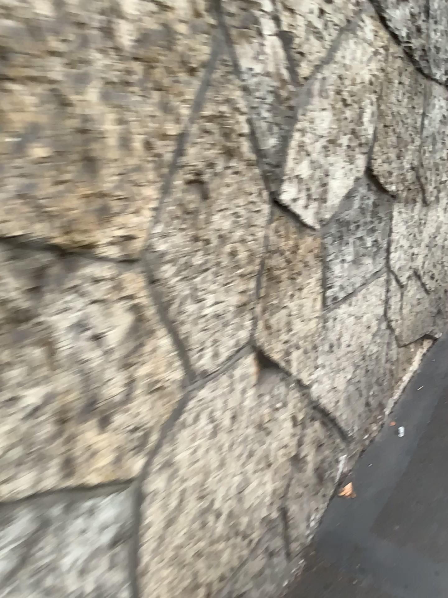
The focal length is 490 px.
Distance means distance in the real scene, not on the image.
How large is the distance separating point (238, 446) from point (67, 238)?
2.12 ft

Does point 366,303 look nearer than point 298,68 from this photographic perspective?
No

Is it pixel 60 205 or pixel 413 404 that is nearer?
pixel 60 205

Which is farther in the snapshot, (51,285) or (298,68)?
(298,68)

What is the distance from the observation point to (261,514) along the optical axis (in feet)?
3.99

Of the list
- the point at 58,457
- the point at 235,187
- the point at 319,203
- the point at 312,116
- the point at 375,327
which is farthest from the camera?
the point at 375,327

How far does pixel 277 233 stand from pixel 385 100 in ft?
2.17

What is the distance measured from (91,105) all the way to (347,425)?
4.47ft

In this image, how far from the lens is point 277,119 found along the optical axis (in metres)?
1.00

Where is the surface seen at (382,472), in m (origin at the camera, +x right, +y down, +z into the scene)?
(0.55, 0.62, 1.70)

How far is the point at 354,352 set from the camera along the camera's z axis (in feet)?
5.21

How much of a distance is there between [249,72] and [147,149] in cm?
30

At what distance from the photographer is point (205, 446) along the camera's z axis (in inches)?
38.6

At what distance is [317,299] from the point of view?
4.25 feet

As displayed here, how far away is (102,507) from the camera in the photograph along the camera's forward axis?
2.54ft

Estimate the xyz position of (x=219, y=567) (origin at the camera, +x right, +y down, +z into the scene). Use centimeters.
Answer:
(-1, 61, 109)

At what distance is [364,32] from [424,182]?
65cm

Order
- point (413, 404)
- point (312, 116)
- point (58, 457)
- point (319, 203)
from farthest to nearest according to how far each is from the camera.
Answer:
point (413, 404) → point (319, 203) → point (312, 116) → point (58, 457)

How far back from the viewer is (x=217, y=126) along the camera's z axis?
85 centimetres

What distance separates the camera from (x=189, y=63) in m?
0.77

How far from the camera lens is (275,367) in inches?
46.1

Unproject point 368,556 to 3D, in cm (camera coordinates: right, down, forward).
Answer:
(42, 76, 144)

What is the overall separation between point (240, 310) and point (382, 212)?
82cm
